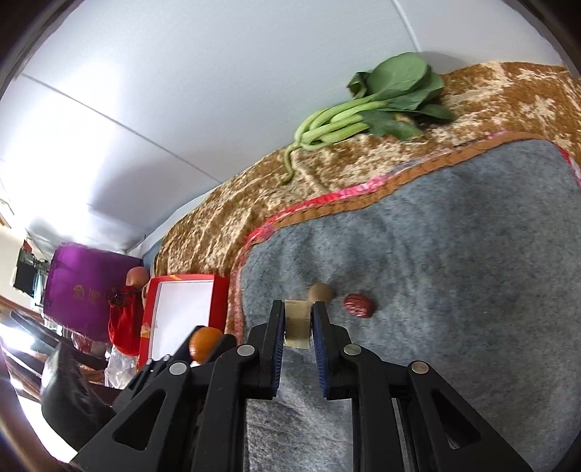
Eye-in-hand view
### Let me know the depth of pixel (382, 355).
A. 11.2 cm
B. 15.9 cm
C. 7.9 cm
B

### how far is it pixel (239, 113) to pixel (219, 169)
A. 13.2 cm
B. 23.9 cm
A

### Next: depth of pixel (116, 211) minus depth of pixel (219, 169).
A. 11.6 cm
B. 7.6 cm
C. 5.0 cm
A

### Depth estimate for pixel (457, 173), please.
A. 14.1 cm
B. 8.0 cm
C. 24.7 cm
A

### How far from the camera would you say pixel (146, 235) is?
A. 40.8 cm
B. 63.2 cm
B

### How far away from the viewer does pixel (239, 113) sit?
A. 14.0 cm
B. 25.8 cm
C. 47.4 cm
B

